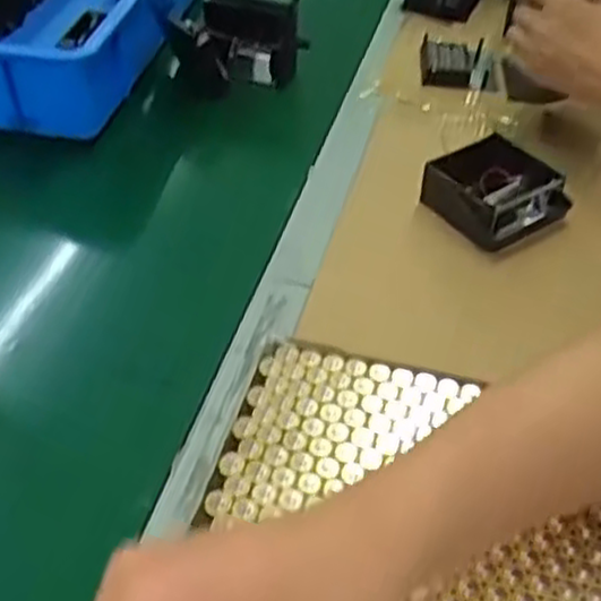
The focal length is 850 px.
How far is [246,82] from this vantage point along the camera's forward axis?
88.3 cm

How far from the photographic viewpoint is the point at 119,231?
90.6cm

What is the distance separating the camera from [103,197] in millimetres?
895

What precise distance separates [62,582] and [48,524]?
0.218ft

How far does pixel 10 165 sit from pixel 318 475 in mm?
539

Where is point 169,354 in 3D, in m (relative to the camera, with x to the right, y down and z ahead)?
(-0.147, 0.061, 0.953)

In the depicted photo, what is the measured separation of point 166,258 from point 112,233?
6.3 cm

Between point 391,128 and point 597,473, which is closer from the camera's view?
point 597,473

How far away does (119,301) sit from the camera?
91.2 centimetres

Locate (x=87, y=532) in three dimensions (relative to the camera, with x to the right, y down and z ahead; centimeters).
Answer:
(-23.9, 26.2, 95.9)

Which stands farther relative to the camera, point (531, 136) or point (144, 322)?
point (144, 322)

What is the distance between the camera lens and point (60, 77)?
0.724 meters

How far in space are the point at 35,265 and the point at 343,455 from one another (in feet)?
1.667

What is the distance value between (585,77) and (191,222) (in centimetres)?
43.8

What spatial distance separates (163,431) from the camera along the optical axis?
0.958 m

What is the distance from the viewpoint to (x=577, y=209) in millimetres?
687

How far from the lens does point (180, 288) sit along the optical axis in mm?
936

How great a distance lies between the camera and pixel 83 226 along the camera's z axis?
893 millimetres

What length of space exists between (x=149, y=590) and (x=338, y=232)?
684 millimetres

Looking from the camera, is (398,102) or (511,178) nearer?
(511,178)

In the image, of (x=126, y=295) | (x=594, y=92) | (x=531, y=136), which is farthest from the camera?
(x=126, y=295)

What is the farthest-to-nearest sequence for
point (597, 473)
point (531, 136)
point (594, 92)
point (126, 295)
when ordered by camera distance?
point (126, 295)
point (531, 136)
point (594, 92)
point (597, 473)

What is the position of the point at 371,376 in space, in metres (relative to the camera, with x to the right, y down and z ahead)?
(0.043, 0.046, 0.511)
